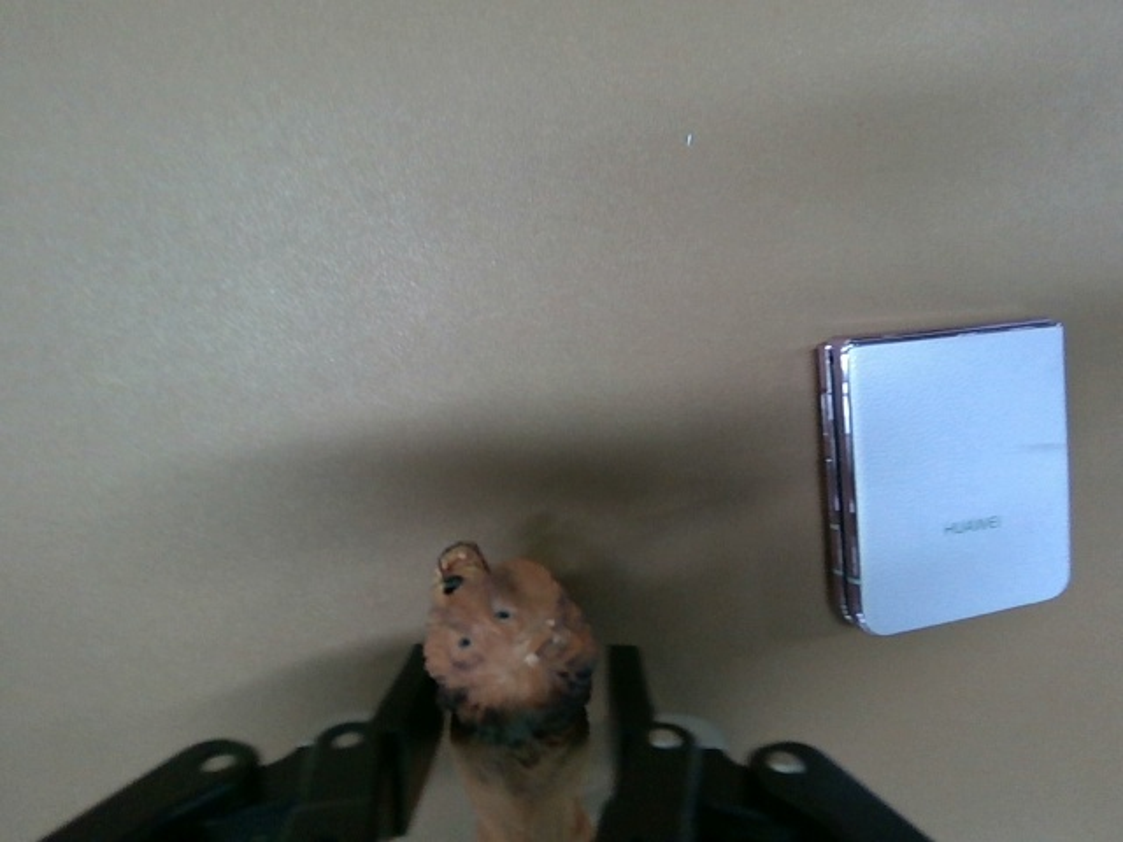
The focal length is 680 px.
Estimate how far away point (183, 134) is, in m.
0.164
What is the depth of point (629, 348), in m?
0.189
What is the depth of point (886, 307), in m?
0.201
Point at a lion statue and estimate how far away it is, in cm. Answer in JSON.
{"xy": [515, 677], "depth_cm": 12.7}
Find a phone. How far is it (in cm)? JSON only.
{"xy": [948, 478], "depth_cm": 19.7}
